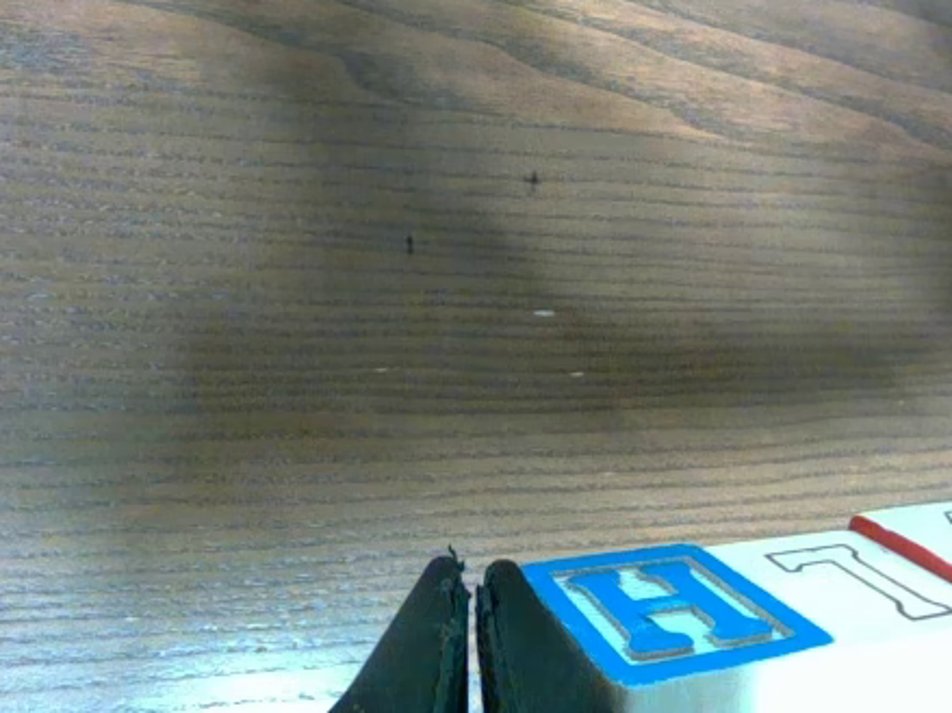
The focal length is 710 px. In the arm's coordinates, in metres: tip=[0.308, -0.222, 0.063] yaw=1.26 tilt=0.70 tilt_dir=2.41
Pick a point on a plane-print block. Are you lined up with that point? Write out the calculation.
Plane-print block: pixel (792, 672)
Where the gripper would land if it went straight down: (368, 547)
Offset right in the image ~ 0.032 m
Offset up in the image ~ -0.005 m
Image right, in the arm's axes = (cos(yaw), sin(yaw)) = (cos(1.26), sin(1.26)) = (0.306, 0.952)
Image up, in the arm's axes = (-sin(yaw), cos(yaw)) = (-0.952, 0.306)
Move = offset right * image right + offset up * image up = 0.032 * (0.306, 0.952) + (-0.005) * (-0.952, 0.306) = (0.015, 0.029) m
Goal = tip + move = (0.308, -0.222) + (0.015, 0.029) = (0.323, -0.193) m
Length of the move = sqrt(0.015**2 + 0.029**2) = 0.033 m
Lined up (within 0.02 m)? 0.033 >= 0.02, so no
